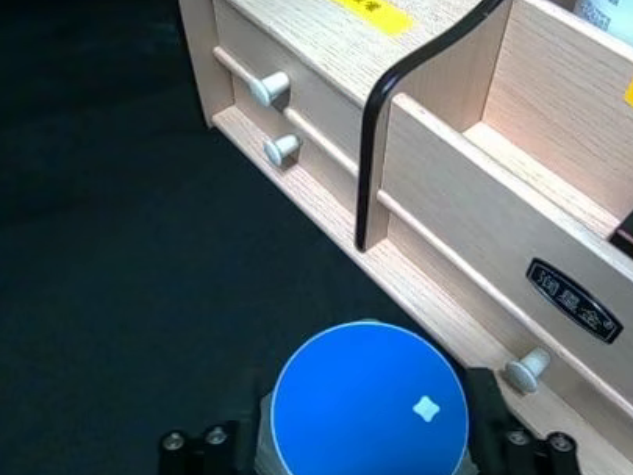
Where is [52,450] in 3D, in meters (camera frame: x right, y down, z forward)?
(-0.091, 0.074, 0.220)

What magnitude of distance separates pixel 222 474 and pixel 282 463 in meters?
0.036

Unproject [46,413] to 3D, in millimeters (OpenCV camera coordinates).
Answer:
(-97, 63, 227)

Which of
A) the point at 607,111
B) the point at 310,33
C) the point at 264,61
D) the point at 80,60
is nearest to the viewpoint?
the point at 607,111

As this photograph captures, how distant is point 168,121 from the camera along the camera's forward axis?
1.025 ft

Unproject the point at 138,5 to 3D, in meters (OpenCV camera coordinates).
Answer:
(-0.110, -0.143, 0.373)

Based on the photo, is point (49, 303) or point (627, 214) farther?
point (49, 303)

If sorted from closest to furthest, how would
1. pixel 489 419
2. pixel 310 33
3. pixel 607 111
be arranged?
pixel 489 419, pixel 607 111, pixel 310 33

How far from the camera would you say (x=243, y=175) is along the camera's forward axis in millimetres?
290

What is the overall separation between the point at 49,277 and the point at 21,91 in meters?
0.126

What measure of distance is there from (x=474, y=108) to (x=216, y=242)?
4.78 inches

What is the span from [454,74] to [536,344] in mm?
96

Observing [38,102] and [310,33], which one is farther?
[38,102]

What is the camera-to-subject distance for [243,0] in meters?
0.234

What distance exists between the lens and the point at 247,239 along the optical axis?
0.268m

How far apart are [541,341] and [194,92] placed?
0.192 m

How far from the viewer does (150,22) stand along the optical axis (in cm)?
36.2

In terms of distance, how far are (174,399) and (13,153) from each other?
156mm

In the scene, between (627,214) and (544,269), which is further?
(627,214)

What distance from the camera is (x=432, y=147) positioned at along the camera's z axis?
0.188 m

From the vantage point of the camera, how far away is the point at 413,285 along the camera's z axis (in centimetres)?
24.9

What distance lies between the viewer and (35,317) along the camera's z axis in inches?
9.81

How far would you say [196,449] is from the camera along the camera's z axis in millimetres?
140
